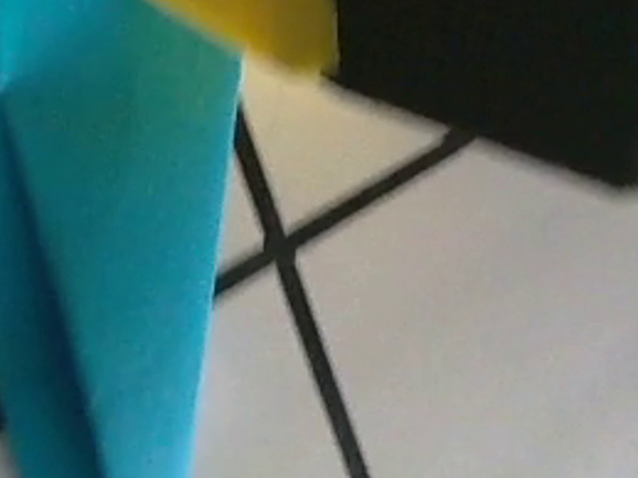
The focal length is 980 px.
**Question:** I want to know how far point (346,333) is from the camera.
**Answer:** ~15.1 centimeters

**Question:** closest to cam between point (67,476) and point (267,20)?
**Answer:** Point (267,20)

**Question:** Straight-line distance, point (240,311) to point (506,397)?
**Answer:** ~6.2 centimeters

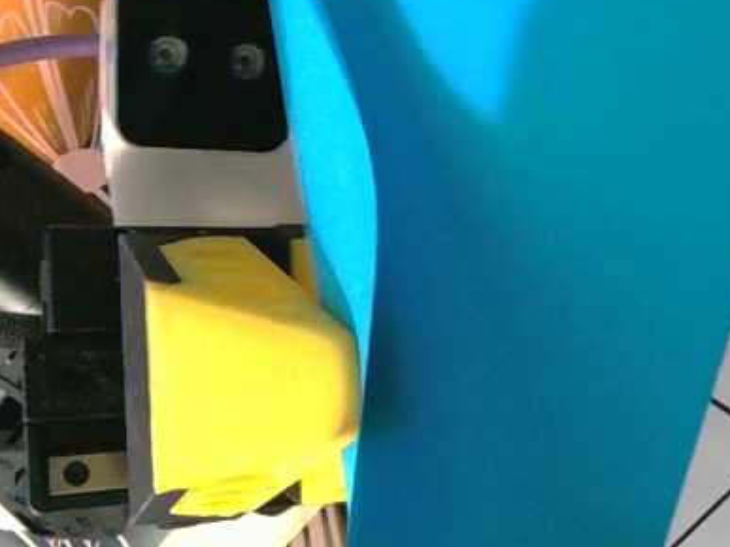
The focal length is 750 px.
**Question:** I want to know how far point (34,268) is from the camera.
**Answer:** ~22.3 centimeters

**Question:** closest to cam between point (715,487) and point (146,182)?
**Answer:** Point (146,182)

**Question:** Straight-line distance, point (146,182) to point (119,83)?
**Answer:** ~2.1 centimeters

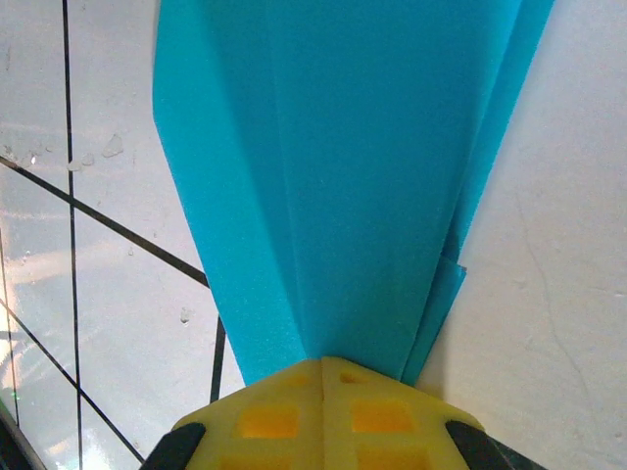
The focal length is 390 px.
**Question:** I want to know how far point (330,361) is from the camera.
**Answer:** ~8.7 centimeters

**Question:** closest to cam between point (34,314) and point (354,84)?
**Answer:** Point (354,84)

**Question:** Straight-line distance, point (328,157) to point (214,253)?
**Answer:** ~5.0 centimeters

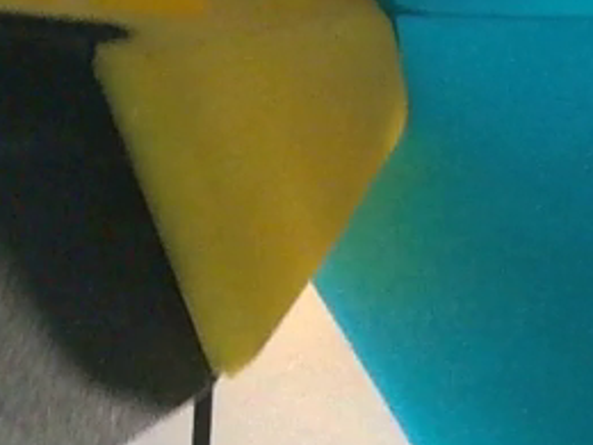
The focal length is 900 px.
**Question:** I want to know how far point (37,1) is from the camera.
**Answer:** ~8.6 centimeters

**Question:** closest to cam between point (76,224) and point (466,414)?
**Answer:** Point (76,224)

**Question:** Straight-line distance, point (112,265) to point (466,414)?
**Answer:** ~5.1 centimeters

